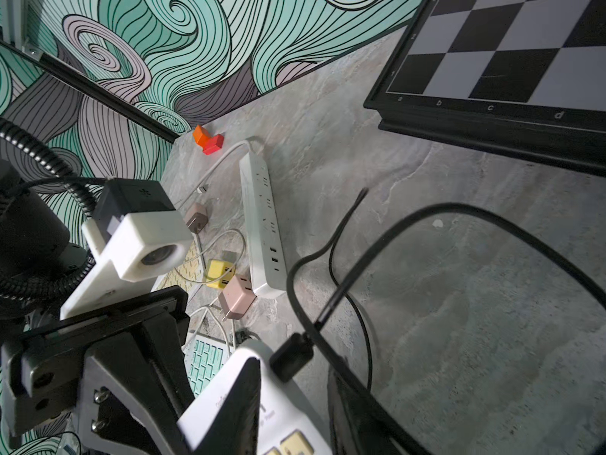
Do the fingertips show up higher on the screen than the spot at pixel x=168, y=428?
yes
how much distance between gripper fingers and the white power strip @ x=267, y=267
22 centimeters
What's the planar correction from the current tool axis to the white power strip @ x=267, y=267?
3 centimeters to the left, 9 centimeters down
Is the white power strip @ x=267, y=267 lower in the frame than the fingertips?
no
